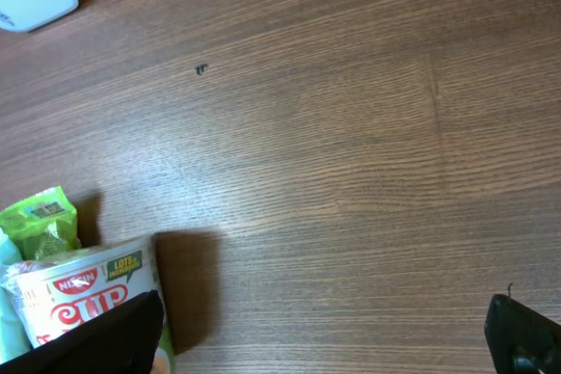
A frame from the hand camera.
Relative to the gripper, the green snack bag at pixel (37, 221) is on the left.
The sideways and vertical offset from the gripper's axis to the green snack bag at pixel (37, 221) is 0.243 m to the left and 0.073 m down.
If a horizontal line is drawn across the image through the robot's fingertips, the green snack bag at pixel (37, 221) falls above it.
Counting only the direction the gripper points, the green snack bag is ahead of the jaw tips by 0.170 m.
